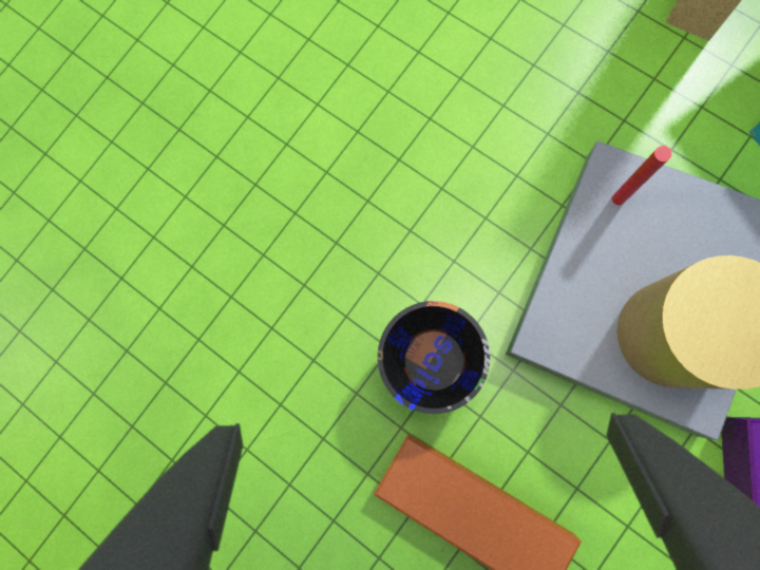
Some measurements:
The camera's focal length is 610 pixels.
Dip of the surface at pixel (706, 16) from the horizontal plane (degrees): 90
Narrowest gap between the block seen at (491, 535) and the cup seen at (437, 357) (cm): 1.6
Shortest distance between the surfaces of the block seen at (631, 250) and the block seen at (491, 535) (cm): 5.8
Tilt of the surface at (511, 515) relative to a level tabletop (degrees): 0
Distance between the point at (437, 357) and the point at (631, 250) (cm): 10.6
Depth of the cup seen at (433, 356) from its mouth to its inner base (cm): 4.8
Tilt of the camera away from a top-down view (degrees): 11
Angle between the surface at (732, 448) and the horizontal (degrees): 90
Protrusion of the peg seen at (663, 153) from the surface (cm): 5.9
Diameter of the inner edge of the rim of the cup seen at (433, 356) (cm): 4.4
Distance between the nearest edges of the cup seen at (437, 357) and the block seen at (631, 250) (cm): 1.4
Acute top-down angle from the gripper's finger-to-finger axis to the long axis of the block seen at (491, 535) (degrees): 32
